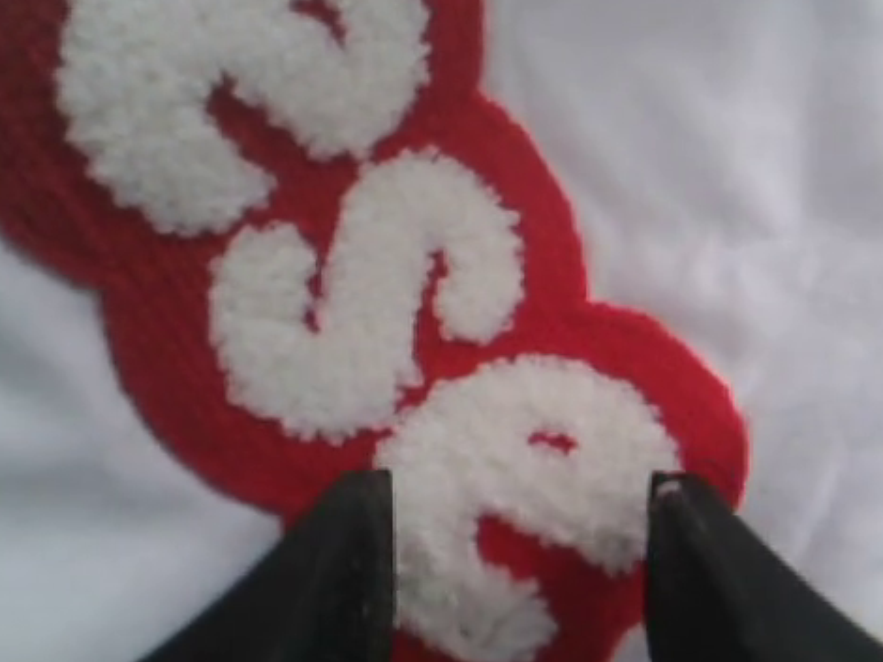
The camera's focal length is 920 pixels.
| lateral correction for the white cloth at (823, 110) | right by 50 mm |
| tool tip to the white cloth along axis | 58 mm |
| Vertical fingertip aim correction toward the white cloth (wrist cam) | up |
